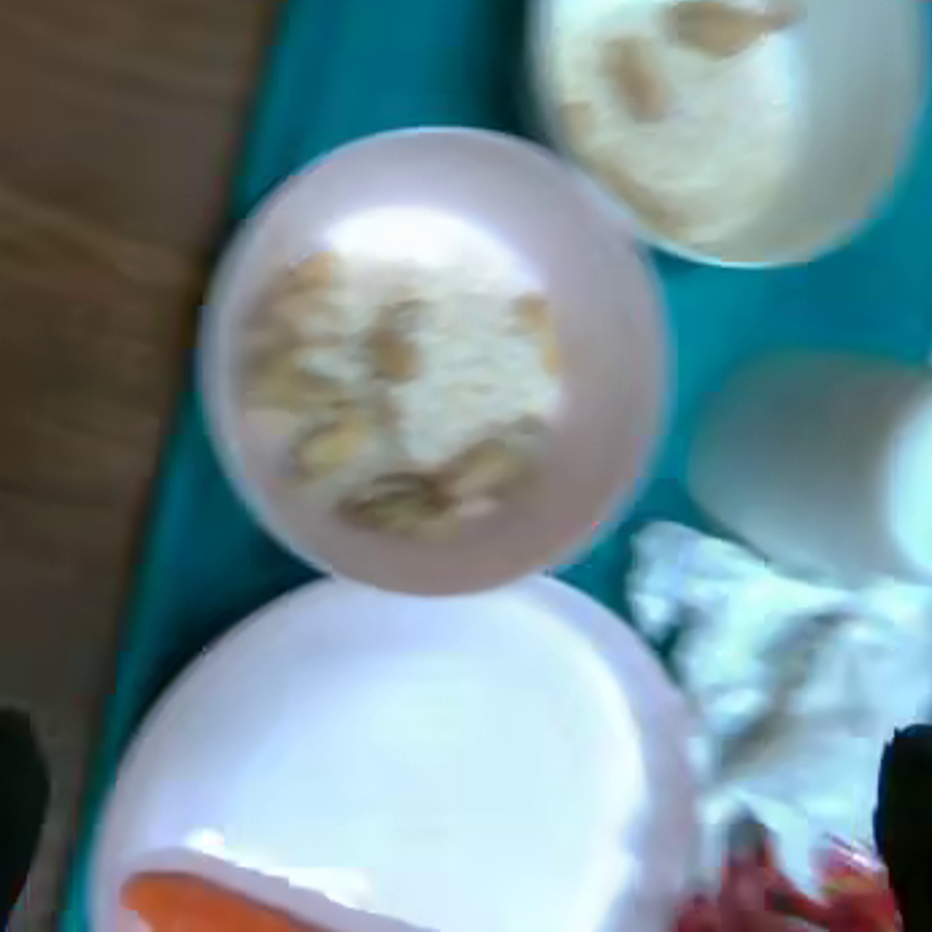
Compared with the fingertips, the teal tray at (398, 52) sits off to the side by 0.019 m to the left.
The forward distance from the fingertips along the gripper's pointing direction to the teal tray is 0.210 m.
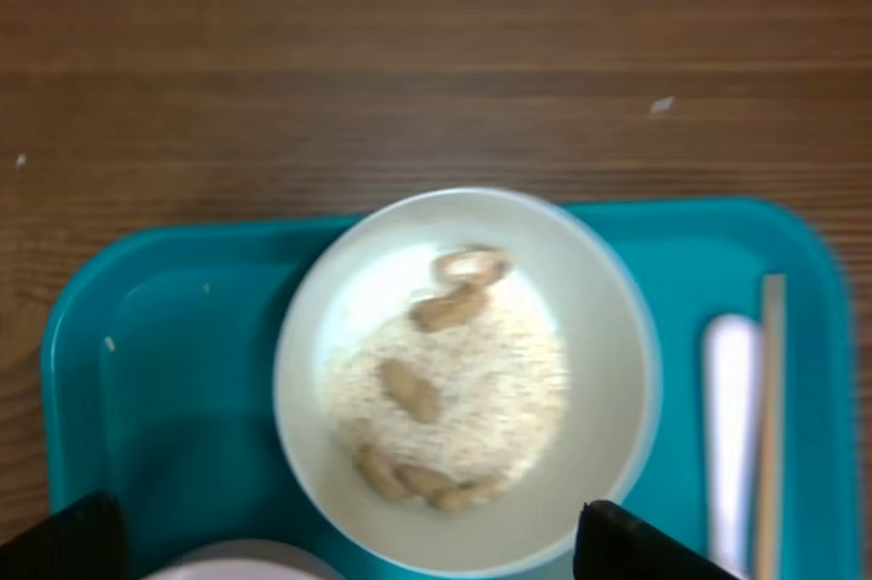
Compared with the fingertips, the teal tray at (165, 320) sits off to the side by 0.070 m to the left.
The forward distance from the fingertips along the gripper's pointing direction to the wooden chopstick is 0.136 m.
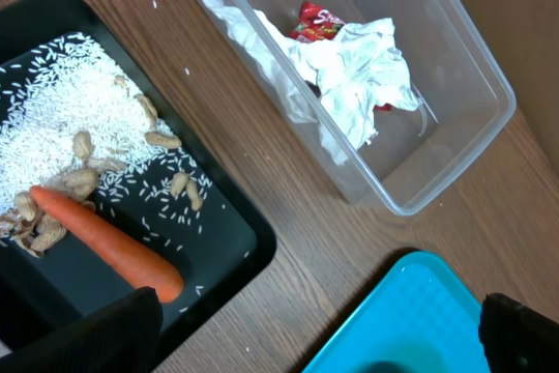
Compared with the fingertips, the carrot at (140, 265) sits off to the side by 0.143 m to the left.
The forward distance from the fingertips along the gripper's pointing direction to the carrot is 0.139 m.
